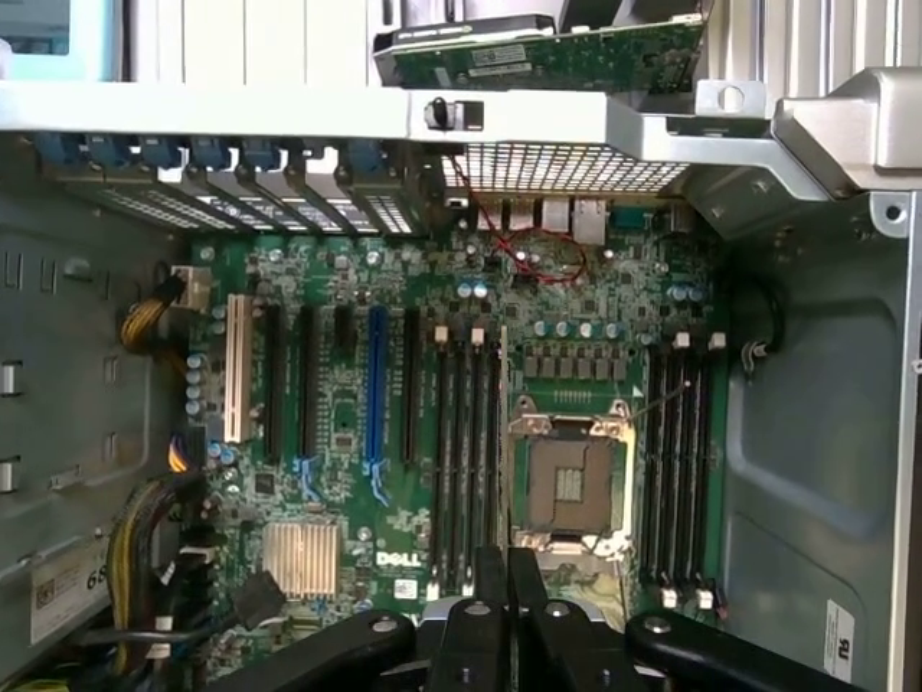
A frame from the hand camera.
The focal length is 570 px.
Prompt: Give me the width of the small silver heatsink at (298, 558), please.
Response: Close to 4.5 cm.

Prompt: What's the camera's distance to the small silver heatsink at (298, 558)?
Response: The depth is 33.7 cm.

